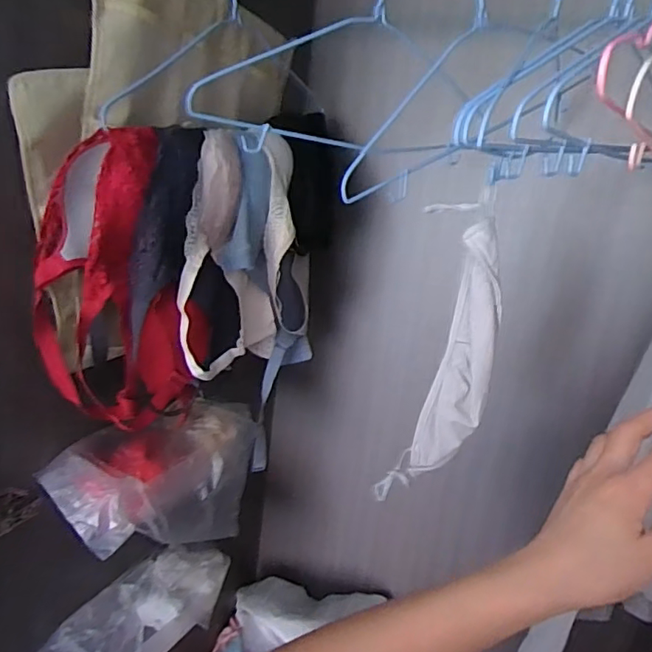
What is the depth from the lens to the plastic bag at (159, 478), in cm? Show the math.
Opposite edges: (48, 497), (256, 429)
Physical size parallel to the image plane ~ 28.2 cm
Apparent size = sqrt((256 - 48)**2 + (497 - 429)**2) = 219 px
Focal length ~ 540 px
Depth = focal length * physical size / apparent size = 540 * 28.2 / 219 = 69.5 cm
